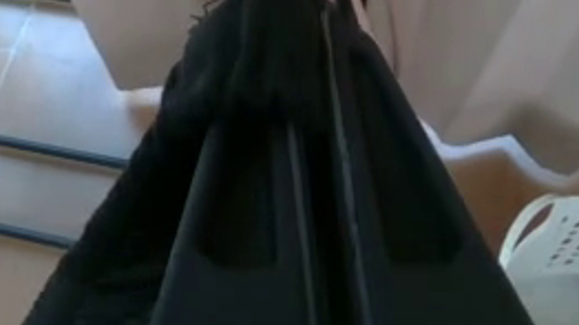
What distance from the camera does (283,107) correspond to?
10.6 cm

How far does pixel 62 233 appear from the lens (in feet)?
4.119

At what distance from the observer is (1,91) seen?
4.439 feet

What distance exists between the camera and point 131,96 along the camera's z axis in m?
1.355

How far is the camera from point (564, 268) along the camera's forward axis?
1195 millimetres

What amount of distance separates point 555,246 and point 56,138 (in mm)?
870

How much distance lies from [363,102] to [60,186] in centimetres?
125.8

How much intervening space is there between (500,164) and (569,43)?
0.377 meters

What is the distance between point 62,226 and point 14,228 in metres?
0.083

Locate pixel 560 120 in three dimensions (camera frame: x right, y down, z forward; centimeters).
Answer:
(42.3, -7.0, 116.0)

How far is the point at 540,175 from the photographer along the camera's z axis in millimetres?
1320

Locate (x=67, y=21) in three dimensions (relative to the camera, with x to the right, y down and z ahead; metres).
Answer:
(-0.463, -0.291, 1.419)

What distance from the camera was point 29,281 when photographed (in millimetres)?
1225

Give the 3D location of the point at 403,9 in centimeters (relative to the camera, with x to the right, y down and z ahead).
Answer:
(16.0, -22.3, 102.9)

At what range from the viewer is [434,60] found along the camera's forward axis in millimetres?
1107

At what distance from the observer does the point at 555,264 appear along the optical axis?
1165 millimetres
